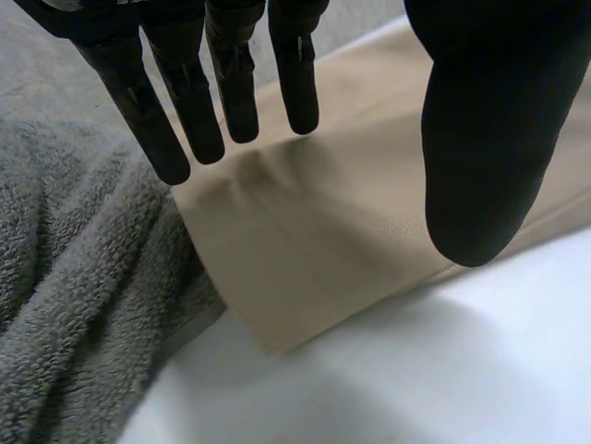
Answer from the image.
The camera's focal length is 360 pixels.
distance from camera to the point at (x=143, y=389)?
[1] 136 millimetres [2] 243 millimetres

1

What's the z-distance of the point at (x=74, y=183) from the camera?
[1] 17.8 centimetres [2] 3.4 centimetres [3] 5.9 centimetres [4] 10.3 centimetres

1

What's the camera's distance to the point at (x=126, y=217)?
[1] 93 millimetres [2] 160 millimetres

2

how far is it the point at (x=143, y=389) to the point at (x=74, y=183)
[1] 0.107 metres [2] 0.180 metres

1

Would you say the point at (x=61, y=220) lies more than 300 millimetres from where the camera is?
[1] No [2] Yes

1

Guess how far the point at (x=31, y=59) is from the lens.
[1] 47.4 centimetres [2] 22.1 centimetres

1

